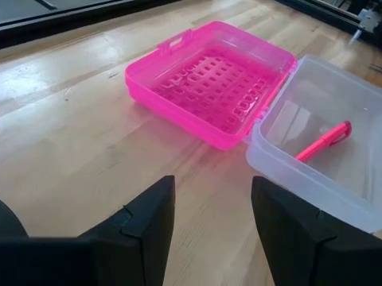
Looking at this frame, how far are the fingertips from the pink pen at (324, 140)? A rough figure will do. ~197 mm.
